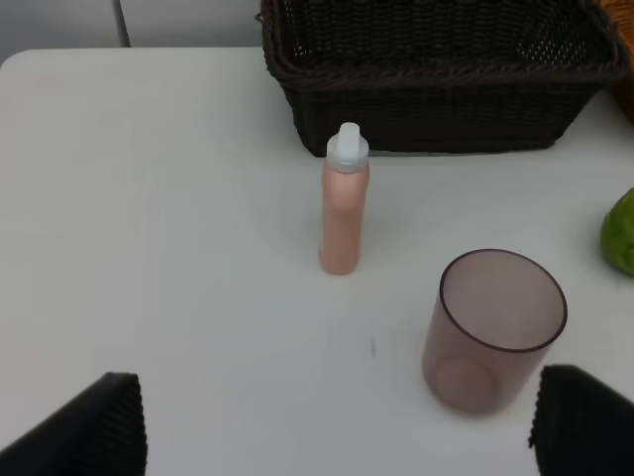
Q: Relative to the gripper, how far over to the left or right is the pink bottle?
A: right by 1.5 centimetres
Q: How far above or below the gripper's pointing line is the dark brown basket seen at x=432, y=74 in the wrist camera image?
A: up by 1.2 centimetres
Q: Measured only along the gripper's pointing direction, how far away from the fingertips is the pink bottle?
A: 28.2 centimetres
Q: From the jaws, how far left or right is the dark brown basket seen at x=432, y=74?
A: right by 8.5 centimetres
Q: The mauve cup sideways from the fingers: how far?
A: right by 11.4 centimetres
